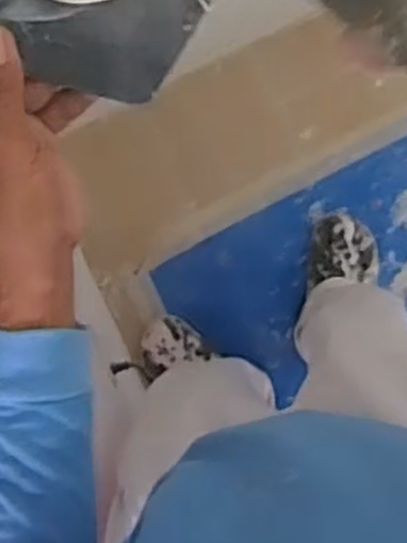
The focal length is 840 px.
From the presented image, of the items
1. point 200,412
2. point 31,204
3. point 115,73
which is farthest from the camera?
point 200,412

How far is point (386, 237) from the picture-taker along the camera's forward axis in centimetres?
152.0

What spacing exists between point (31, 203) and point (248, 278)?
1.168 m

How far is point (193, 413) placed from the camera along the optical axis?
2.642ft

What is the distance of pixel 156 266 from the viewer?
1515 millimetres

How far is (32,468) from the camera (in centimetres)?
41.4

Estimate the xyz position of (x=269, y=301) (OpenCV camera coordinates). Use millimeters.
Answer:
(117, 54, 1523)

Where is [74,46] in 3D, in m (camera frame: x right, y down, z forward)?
(-0.061, -0.107, 0.395)

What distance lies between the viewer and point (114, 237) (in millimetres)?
1496

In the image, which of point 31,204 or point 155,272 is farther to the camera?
point 155,272

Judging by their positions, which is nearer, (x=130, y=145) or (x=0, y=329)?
(x=0, y=329)

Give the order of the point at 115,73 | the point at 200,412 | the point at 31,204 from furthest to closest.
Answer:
the point at 200,412, the point at 115,73, the point at 31,204

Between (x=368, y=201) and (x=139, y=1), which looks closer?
(x=139, y=1)

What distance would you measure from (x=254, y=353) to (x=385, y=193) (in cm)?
36.6

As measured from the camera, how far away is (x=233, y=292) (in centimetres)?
152.7

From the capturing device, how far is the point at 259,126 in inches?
57.77

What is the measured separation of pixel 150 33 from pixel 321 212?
1.100 metres

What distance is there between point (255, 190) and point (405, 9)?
109.9 centimetres

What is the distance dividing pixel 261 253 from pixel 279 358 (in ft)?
0.631

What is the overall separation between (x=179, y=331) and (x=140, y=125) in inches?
14.38

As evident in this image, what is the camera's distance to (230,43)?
1.420 meters

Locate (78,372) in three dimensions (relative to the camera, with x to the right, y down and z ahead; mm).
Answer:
(-64, 52, 427)

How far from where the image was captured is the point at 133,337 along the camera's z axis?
151.4 cm
